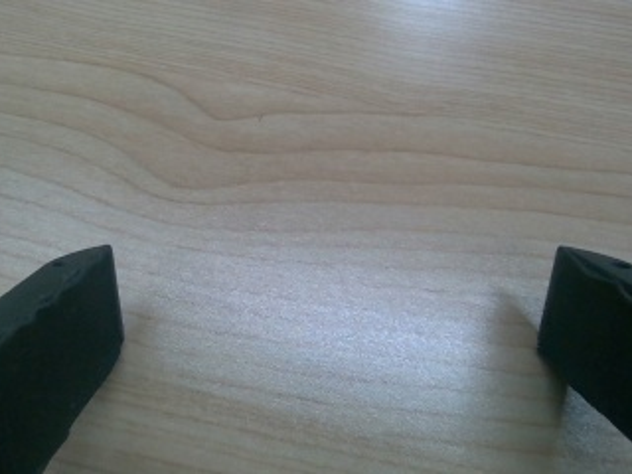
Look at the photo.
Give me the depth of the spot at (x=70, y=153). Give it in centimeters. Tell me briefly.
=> The camera is separated from the spot at (x=70, y=153) by 11.6 cm.
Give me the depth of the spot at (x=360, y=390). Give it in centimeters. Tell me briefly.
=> The camera is separated from the spot at (x=360, y=390) by 9.3 cm.
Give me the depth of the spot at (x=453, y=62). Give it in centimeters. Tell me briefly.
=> The camera is separated from the spot at (x=453, y=62) by 13.8 cm.
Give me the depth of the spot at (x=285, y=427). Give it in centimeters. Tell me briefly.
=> The camera is separated from the spot at (x=285, y=427) by 8.9 cm.
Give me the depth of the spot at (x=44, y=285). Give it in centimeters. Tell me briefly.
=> The camera is separated from the spot at (x=44, y=285) by 6.6 cm.
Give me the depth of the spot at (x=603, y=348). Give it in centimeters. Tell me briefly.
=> The camera is separated from the spot at (x=603, y=348) by 7.4 cm.
